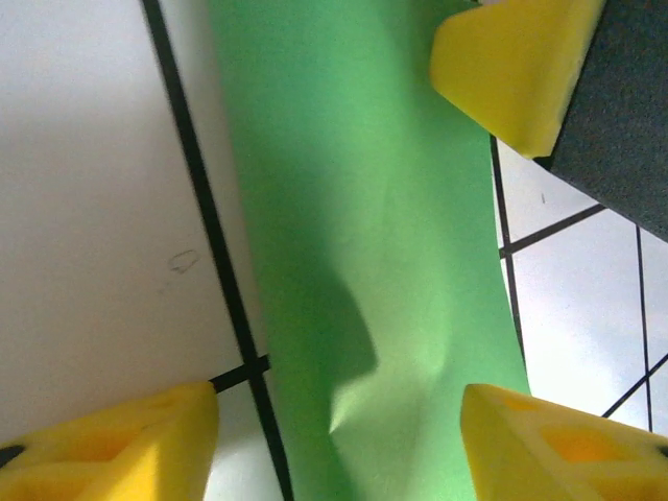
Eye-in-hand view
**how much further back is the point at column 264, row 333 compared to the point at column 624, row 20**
0.030 m

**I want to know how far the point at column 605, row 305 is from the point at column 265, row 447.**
0.169 m

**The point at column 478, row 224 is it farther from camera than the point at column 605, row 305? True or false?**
false

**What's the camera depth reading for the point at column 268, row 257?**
0.100 m

